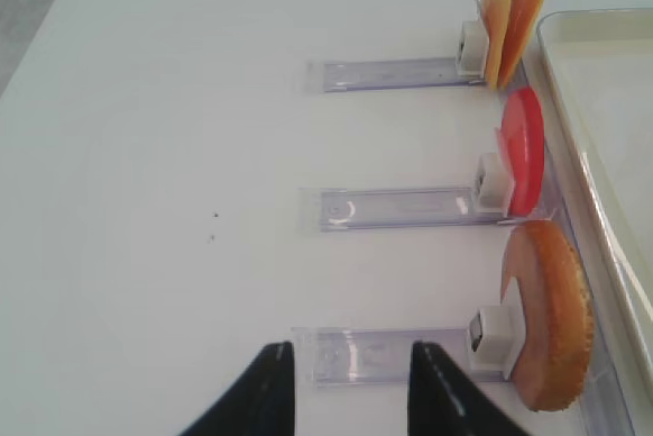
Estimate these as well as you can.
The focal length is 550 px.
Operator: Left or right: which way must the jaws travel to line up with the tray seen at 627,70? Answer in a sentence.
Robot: The lateral correction needed for the tray seen at 627,70 is to the right.
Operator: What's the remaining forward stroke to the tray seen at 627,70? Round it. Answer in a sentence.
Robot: The along-axis distance from the fingertips to the tray seen at 627,70 works out to 35 centimetres.
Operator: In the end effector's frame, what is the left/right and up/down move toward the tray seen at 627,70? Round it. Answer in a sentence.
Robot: Aligning the claw with the tray seen at 627,70 in the tool frame takes 22 centimetres to the right and 3 centimetres up.
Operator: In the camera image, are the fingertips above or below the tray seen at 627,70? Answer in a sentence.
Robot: The fingertips appear below the tray seen at 627,70 in the camera image.
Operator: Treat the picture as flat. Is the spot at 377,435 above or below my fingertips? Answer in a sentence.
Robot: In the picture, the spot at 377,435 is below the fingertips.
